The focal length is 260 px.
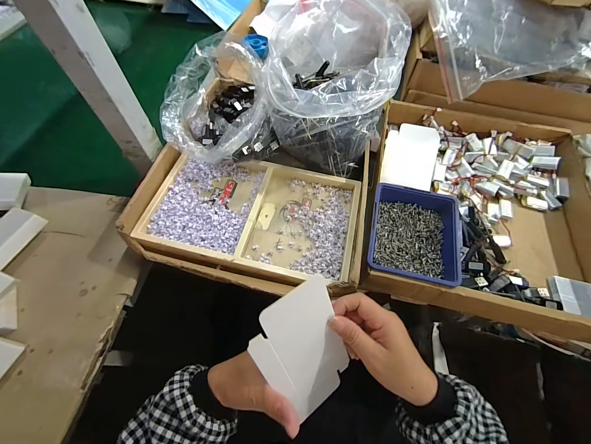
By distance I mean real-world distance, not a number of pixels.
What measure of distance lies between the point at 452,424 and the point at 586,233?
1.298 feet

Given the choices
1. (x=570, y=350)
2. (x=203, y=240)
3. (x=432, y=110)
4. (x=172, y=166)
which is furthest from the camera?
(x=570, y=350)

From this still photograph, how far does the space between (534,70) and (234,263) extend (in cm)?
57.8

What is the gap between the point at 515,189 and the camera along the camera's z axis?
451mm

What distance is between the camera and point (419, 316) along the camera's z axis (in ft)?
3.135

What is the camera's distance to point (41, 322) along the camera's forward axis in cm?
35.7

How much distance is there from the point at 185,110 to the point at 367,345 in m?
0.458

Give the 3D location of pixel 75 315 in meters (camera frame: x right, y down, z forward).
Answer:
(-0.307, 0.130, 0.360)

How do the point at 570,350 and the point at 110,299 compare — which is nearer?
the point at 110,299

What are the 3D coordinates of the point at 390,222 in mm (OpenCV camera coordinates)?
(149, 1, 403)

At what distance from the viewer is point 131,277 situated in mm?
383

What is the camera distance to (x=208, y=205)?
1.414 ft

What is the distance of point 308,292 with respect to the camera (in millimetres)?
237

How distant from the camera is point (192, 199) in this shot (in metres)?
0.432

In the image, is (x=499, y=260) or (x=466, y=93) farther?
(x=466, y=93)

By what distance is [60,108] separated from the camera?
0.573 meters

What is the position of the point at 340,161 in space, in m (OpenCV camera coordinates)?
(0.077, -0.103, 0.440)

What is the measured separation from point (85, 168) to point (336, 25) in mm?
549

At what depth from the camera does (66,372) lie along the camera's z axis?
1.060 ft

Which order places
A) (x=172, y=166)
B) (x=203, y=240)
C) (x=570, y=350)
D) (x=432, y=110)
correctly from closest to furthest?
1. (x=203, y=240)
2. (x=172, y=166)
3. (x=432, y=110)
4. (x=570, y=350)

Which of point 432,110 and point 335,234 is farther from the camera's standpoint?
point 432,110

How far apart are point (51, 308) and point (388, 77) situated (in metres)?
0.578

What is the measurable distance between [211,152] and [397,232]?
0.328 meters
